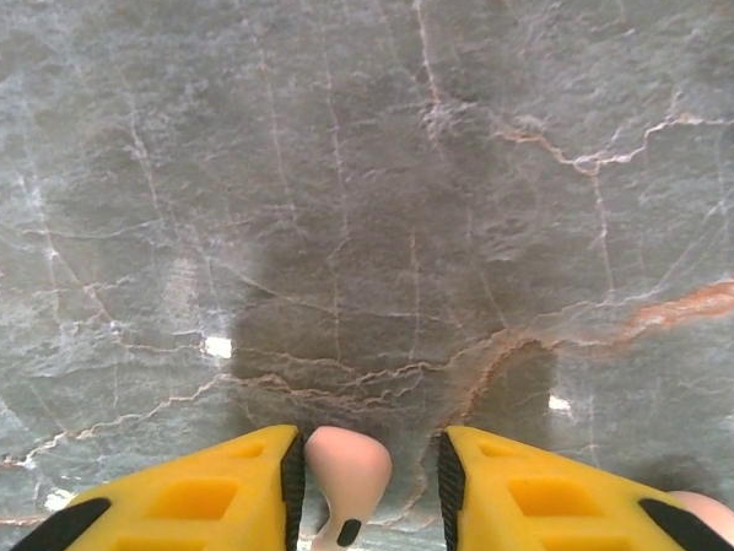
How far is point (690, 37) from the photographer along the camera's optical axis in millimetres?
70

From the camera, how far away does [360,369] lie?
0.090 meters

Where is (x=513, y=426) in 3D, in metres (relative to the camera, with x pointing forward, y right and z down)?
(0.091, 0.028, 0.028)

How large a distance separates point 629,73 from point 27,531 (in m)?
0.149

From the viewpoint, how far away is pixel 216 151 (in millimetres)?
80

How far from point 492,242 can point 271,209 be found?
0.038 metres

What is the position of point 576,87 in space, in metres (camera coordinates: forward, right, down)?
(0.074, 0.033, -0.029)

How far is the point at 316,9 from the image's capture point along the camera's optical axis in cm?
7.3

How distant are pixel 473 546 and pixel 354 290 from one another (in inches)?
1.70

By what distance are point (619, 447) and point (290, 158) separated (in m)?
0.080

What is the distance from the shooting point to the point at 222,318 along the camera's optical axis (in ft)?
0.291

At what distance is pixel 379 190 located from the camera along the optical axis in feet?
0.263

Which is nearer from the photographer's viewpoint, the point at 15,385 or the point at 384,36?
the point at 384,36

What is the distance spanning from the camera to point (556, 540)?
0.057m

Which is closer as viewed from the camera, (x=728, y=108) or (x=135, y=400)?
(x=728, y=108)

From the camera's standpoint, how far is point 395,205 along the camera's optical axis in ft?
0.265

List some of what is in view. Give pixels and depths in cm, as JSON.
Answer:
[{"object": "pale pink earbud", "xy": [345, 466], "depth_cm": 8.8}]
